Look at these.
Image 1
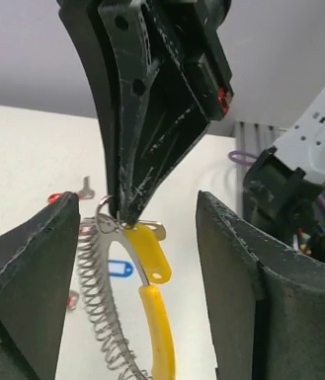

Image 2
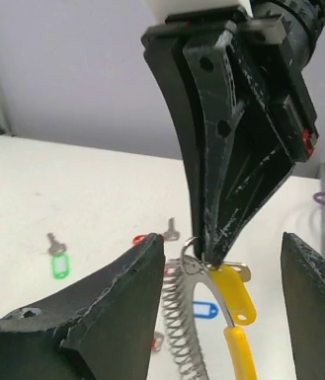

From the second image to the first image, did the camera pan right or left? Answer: right
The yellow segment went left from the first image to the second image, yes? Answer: no
